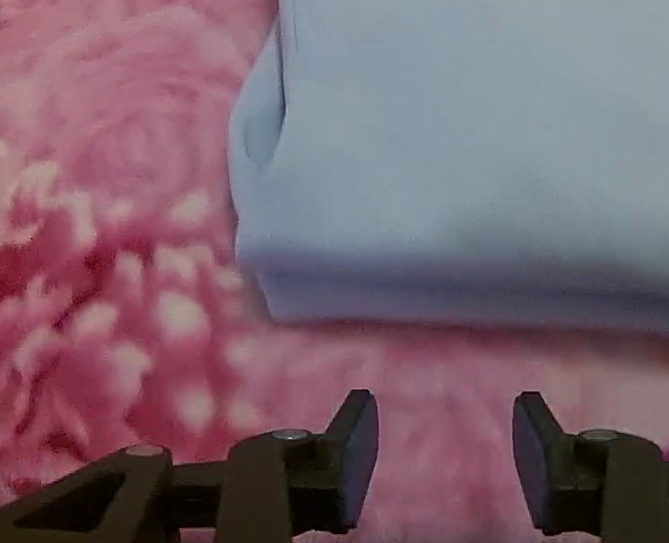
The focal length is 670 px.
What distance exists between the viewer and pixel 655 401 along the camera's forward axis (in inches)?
8.50

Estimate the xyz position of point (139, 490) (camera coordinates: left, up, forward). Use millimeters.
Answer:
(27, -29, 86)

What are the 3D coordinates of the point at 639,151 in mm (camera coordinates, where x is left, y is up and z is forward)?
(-110, 44, 226)

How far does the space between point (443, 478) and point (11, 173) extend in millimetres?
203

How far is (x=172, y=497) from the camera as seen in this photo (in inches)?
3.59

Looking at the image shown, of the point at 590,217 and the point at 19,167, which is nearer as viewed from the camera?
the point at 590,217

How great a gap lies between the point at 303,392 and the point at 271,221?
57mm

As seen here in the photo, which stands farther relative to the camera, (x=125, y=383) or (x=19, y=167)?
(x=19, y=167)

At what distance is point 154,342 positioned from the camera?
0.23 meters

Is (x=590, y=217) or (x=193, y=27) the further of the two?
(x=193, y=27)

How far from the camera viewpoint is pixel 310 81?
24.1 centimetres

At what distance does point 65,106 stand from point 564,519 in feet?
0.85

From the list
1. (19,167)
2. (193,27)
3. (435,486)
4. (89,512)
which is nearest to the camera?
(89,512)

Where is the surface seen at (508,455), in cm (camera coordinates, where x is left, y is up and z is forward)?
(-5.6, -6.1, 21.2)

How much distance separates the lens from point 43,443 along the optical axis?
0.691ft

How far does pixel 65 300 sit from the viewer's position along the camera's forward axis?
0.23 meters

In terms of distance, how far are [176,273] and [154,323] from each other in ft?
0.07

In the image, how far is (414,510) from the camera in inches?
8.13

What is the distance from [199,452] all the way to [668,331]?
0.558ft

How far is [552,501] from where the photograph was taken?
0.306ft

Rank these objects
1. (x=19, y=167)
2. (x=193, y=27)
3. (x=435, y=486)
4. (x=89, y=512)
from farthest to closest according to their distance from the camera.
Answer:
(x=193, y=27) > (x=19, y=167) > (x=435, y=486) > (x=89, y=512)

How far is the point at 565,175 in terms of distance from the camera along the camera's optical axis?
8.64 inches

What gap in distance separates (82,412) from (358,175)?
0.12m
